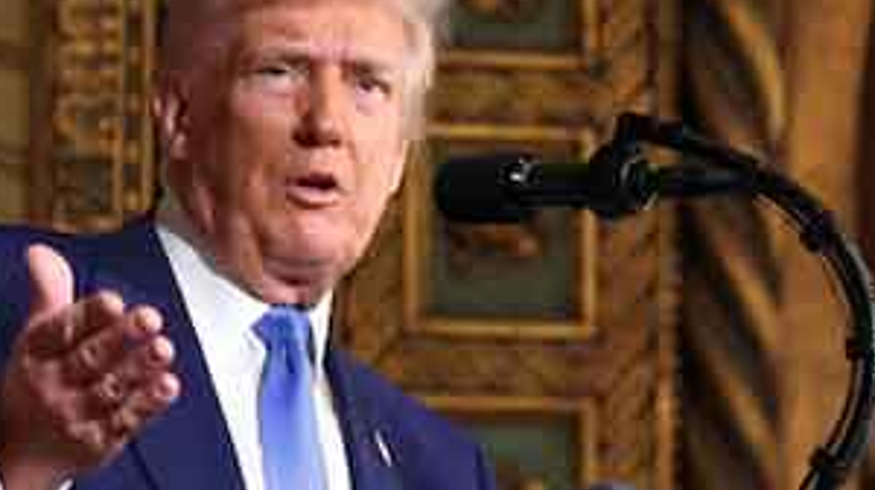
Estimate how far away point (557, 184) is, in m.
5.947
